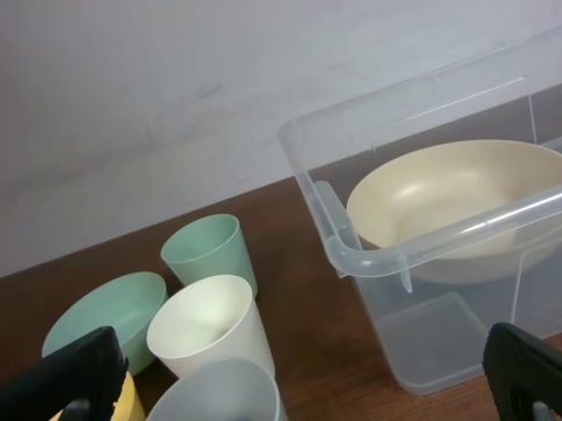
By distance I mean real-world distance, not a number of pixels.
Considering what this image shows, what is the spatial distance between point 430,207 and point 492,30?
1.192 feet

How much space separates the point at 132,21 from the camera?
0.527m

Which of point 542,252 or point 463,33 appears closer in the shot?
point 542,252

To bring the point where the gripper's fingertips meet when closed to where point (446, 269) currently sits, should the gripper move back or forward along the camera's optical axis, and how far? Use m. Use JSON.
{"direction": "forward", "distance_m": 0.101}

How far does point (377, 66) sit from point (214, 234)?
370mm

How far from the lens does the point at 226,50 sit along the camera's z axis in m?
0.549

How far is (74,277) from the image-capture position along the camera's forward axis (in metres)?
0.572

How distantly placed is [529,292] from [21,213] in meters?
0.691

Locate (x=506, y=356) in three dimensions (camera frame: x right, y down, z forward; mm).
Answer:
(52, 33, 83)

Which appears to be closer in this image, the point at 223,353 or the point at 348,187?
the point at 223,353

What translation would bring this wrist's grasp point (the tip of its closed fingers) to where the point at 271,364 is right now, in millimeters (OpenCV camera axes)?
(-13, 83, 194)

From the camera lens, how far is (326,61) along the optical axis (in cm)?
56.4

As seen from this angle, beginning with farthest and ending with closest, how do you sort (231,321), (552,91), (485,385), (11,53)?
(11,53) > (552,91) > (231,321) > (485,385)

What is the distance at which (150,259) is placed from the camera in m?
0.543

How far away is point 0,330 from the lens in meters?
0.514

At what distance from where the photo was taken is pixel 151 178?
61.6cm

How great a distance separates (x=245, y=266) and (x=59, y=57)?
16.27 inches

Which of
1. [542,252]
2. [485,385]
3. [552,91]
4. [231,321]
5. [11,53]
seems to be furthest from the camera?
[11,53]

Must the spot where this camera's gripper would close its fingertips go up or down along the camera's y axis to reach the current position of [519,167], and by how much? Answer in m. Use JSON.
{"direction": "up", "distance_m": 0.075}

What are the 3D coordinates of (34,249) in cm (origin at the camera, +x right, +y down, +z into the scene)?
(-40.4, 6.5, 65.1)

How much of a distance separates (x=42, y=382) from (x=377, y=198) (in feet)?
1.188

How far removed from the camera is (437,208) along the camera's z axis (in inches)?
15.36

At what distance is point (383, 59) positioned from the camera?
56.7 cm

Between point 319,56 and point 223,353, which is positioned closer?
point 223,353

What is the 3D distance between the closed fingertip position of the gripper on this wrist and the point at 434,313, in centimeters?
14.7

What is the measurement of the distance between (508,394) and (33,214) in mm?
703

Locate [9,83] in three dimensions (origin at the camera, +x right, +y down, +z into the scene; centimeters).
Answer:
(-37.3, -17.6, 54.9)
